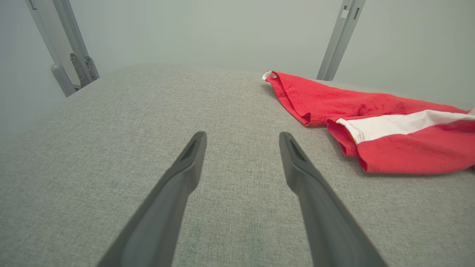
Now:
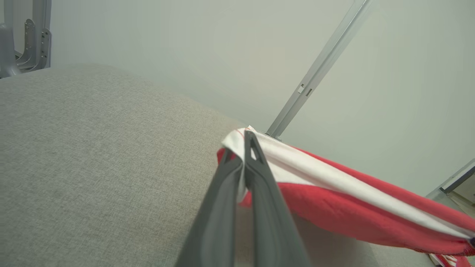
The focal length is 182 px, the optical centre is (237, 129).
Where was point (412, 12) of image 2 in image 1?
out of view
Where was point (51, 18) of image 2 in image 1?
[85, 44]
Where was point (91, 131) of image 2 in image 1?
[133, 122]
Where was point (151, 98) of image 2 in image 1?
[181, 78]
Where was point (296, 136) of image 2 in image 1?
[355, 73]
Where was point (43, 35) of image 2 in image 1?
[87, 62]
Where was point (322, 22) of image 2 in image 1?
out of view
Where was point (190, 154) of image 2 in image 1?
[231, 118]
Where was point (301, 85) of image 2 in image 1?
[344, 8]
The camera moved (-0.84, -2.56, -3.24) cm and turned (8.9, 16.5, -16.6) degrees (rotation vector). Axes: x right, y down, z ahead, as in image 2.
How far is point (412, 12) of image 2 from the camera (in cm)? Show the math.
In image 1: out of view, so can't triangulate
Estimated depth ≈ 54.3 cm
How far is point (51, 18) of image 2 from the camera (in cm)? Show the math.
In image 1: (85, 44)
Lens distortion: too large to triangulate
Estimated depth ≈ 56.3 cm
